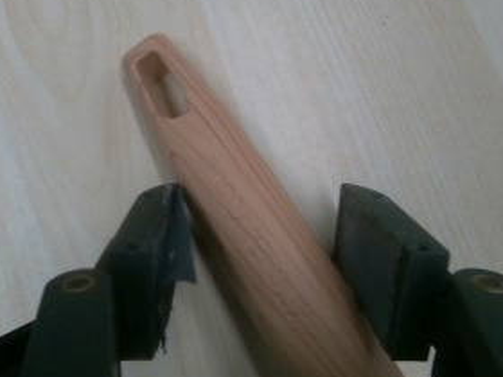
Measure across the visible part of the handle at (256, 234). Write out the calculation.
Actual size: about 2.1 cm
Edge pixels: (225, 255), (296, 210)
Apparent size = sqrt((296 - 225)^2 + (255 - 210)^2) = 84 px
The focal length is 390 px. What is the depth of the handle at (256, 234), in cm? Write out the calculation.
Depth = focal length * actual size / apparent size = 390 * 2.1 / 84 = 9.8 cm
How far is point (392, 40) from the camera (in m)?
0.122
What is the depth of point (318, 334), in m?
0.088
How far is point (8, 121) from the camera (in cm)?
12.0
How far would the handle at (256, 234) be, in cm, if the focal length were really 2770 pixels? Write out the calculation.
Depth = focal length * actual size / apparent size = 2770 * 2.1 / 84 = 69.2 cm
